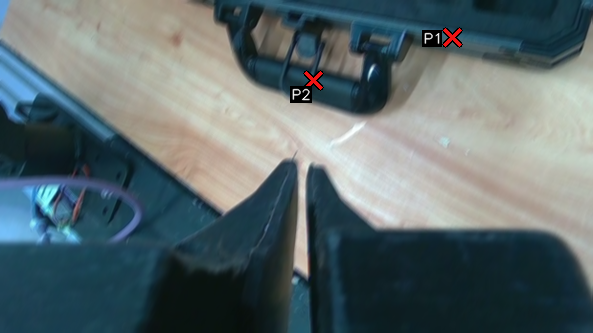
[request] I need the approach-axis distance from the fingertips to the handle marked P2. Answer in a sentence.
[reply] In the pointing direction, the distance still to close between the jaws and the handle marked P2 is 13.1 centimetres.
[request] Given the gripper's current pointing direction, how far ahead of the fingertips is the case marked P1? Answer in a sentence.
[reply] The along-axis distance from the fingertips to the case marked P1 works out to 9.7 centimetres.
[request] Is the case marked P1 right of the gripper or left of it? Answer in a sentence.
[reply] With the gripper as reference, the case marked P1 sits to the right.
